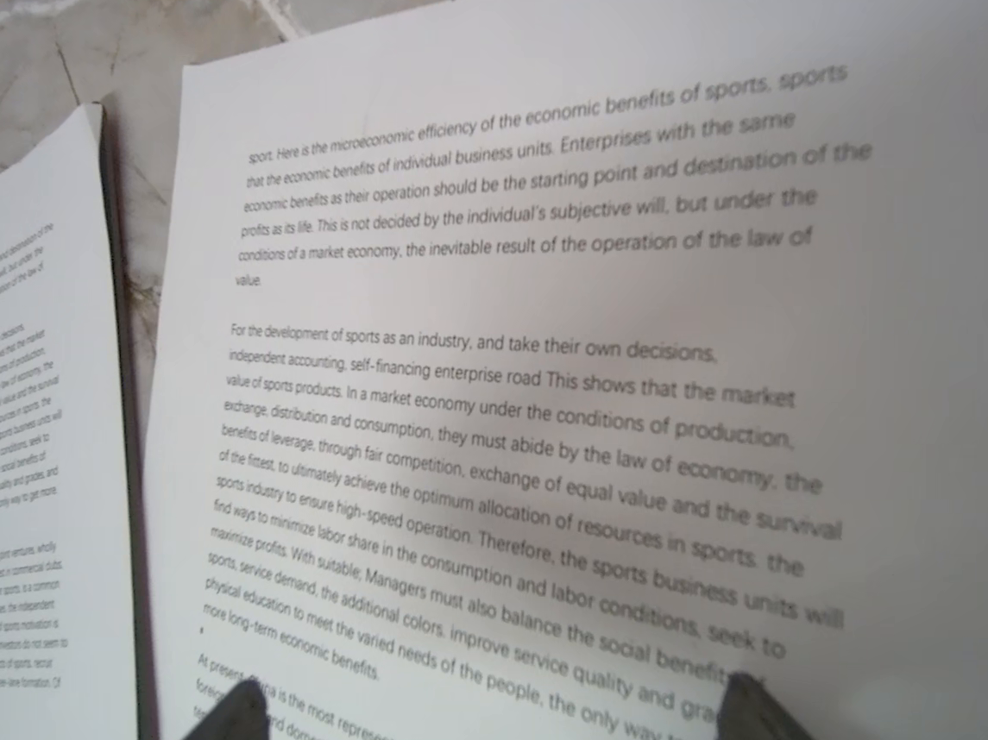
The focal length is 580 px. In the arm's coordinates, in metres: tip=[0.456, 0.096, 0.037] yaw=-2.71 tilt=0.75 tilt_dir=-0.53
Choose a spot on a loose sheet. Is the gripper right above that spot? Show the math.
Loose sheet: at (575, 402)
Going straight down, the gripper lands at: (538, 666)
Offset right in the picture: about 0.010 m
Offset up in the picture: about 0.047 m
Picture right, in the arm's axes = (cos(yaw), sin(yaw)) = (cos(-2.71), sin(-2.71)) = (-0.908, -0.418)
Picture up, in the arm's axes = (-sin(yaw), cos(yaw)) = (0.418, -0.908)
Move = offset right * picture right + offset up * picture up = 0.010 * (-0.908, -0.418) + 0.047 * (0.418, -0.908) = (0.011, -0.047) m
New position = tip + move = (0.456, 0.096) + (0.011, -0.047) = (0.467, 0.049) m
Distance to move = sqrt(0.011^2 + (-0.047)^2) = 0.048 m
Lined up (within 0.02 m)? 0.048 >= 0.02, so no
